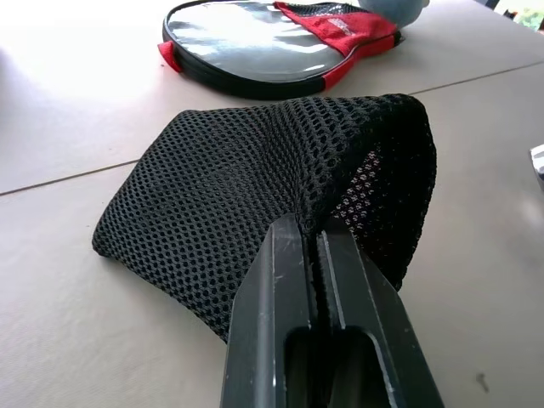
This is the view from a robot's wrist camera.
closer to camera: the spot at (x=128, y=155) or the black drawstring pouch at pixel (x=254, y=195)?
the black drawstring pouch at pixel (x=254, y=195)
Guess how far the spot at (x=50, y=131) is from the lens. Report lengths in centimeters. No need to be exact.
24 cm
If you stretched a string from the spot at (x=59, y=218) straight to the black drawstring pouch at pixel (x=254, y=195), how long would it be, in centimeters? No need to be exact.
13 cm
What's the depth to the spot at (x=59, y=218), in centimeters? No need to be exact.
19 cm
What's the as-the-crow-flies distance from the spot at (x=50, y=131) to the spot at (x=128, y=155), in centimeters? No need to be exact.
6 cm
